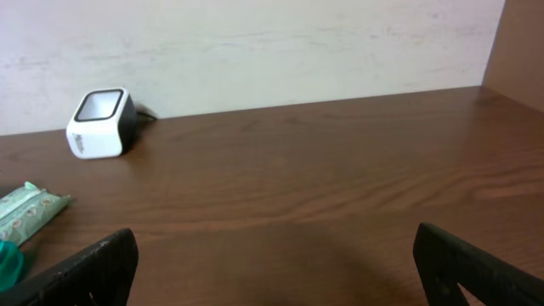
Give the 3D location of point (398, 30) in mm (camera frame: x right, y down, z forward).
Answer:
(259, -245, 551)

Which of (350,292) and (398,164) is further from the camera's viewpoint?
(398,164)

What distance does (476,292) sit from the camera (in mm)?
69

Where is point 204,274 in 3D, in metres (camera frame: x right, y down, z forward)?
(-0.064, 0.121, 0.271)

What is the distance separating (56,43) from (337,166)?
0.555 m

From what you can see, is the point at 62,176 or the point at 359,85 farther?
the point at 359,85

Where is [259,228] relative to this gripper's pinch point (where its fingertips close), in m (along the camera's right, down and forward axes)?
(-0.011, 0.053, 0.221)

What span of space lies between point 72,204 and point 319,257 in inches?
13.36

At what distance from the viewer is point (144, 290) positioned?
26.0cm

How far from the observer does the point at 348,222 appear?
0.313 meters

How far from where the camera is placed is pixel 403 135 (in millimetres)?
466

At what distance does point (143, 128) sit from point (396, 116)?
506mm

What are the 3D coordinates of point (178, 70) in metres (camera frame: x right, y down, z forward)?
(-0.182, -0.164, 0.553)

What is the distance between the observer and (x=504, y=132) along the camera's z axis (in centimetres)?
45.2

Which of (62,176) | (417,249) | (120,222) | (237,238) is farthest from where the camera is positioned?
(62,176)

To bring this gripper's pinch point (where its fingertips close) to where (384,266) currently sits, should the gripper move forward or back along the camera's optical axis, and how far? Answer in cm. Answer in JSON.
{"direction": "forward", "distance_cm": 16.8}

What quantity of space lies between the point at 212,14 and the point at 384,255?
480mm

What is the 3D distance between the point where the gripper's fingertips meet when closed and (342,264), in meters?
0.202

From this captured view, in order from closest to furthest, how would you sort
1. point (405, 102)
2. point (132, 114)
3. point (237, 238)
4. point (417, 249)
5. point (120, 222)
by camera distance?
1. point (417, 249)
2. point (237, 238)
3. point (120, 222)
4. point (132, 114)
5. point (405, 102)

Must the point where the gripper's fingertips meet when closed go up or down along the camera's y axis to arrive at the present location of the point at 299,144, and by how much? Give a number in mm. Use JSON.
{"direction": "up", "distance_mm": 48}

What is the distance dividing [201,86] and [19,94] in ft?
1.198

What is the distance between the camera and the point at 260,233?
31.0 cm

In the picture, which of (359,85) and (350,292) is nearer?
(350,292)

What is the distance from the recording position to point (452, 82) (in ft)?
2.030

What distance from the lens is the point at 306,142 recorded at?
1.544 ft

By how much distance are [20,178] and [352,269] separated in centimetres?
52.0

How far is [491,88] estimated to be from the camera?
1.973 feet
